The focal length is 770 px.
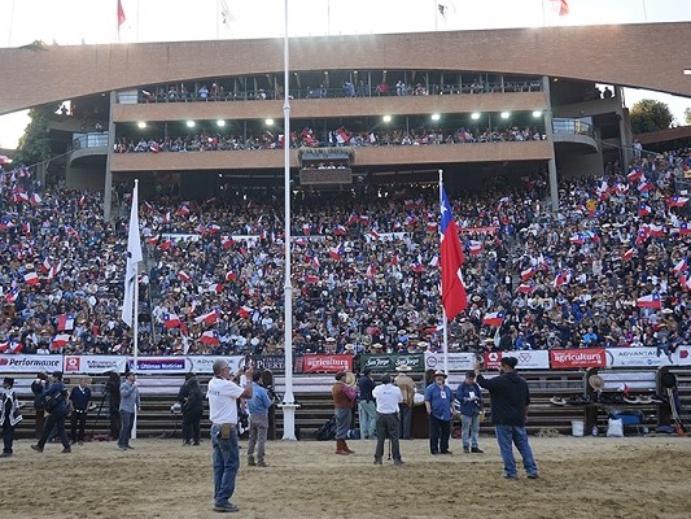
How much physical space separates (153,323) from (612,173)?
97.8 feet

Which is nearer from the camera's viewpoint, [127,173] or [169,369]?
[169,369]

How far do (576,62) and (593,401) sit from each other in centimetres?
2939

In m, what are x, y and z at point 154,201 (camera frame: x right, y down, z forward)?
(-11.47, -3.47, 45.80)

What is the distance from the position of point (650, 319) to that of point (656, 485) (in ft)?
60.6

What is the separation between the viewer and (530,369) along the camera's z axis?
25.2 metres

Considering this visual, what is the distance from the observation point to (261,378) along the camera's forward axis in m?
15.7

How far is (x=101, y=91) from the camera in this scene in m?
45.8

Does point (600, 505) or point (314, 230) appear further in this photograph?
point (314, 230)

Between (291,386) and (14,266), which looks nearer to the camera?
(291,386)

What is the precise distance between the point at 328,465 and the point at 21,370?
49.0 feet

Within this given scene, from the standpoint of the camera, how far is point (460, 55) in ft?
150

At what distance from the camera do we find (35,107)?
46341 millimetres

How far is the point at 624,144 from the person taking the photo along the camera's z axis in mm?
47942

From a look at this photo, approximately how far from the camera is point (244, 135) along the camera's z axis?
45.5m

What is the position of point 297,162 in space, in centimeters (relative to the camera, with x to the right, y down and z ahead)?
(-273, -548, 4360)

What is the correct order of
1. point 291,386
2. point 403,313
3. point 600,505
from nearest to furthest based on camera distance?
point 600,505
point 291,386
point 403,313

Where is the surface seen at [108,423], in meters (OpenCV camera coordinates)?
(-6.94, 4.80, 22.17)

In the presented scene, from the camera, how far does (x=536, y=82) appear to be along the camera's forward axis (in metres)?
46.0

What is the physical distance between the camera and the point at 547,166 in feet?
151

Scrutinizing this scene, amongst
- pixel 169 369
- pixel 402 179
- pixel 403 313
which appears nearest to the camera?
pixel 169 369

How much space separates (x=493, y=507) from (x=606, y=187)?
33.4 metres

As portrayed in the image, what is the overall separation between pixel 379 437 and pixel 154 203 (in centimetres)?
3403
